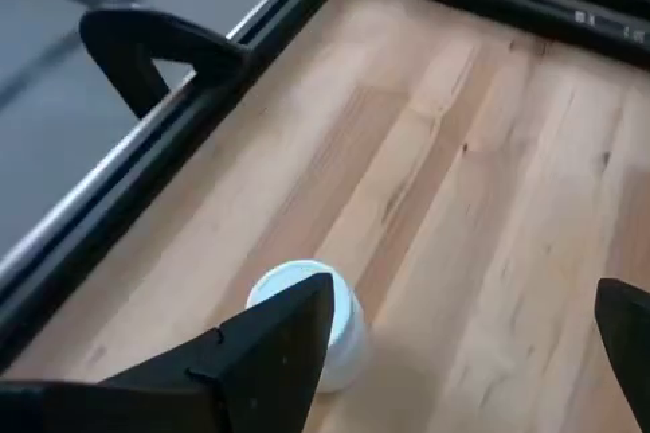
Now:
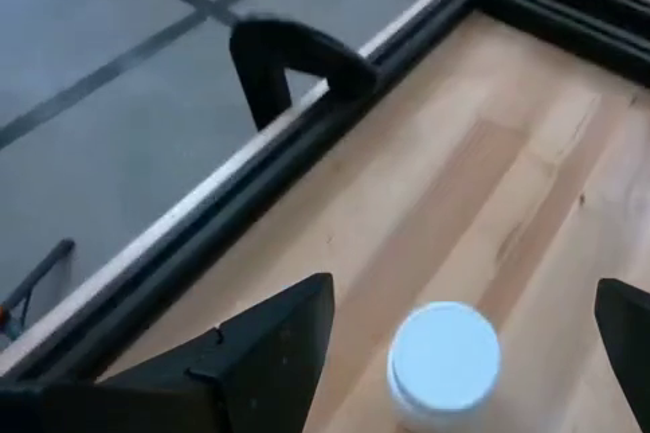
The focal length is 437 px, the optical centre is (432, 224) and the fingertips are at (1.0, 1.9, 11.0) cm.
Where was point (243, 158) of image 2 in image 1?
[116, 152]
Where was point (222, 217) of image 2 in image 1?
[101, 212]
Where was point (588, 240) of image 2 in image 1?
[473, 185]
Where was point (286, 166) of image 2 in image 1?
[160, 155]
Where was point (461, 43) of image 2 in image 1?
[338, 10]
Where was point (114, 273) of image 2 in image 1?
out of view
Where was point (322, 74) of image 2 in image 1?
[187, 60]
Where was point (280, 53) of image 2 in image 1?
[141, 43]
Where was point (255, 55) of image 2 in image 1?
[115, 49]
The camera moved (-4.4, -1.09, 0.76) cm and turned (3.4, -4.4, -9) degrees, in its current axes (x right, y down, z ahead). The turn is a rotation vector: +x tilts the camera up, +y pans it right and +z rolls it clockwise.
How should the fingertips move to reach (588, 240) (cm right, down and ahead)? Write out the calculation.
Match in image 1: (473, 185)
Lens distortion: small
With the camera's turn undone = (473, 185) rotated by (-3.4, 4.4, 9) degrees = (510, 220)
Disparity in x = 510 - 588 = -78 px
Pixels from centre = 510 - 432 = 78 px
Depth = (focal length * move right - pixels from centre * move ahead) / disparity = (437 * (-4.4) - 78 * 0.76) / (-78) = (-1922.8 - 59.28) / (-78) = -1982.08 / (-78) = 25.4 cm
Right of the camera = (x - centre x) * depth / focal length = (588 - 432) * 25.4 / 437 = 9.1 cm
Down from the camera = (y - centre y) * depth / focal length = (240 - 224) * 25.4 / 437 = 0.9 cm
From the fingertips = (right, down, depth) - fingertips = (9.1, 0.9, 25.4) - (1.0, 1.9, 11.0) = (8.1, -1.0, 14.4) cm
Between the fingers? no
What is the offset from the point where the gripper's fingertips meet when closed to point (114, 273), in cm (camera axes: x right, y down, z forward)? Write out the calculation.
Match in image 1: out of view, so can't triangulate
Depth ≈ 20.7 cm
Right of the camera ≈ -15.3 cm
Down from the camera ≈ 2.4 cm
From the fingertips = (right, down, depth) - fingertips = (-15.3, 2.4, 20.7) - (1.0, 1.9, 11.0) = (-16.3, 0.5, 9.7) cm
Between the fingers? no
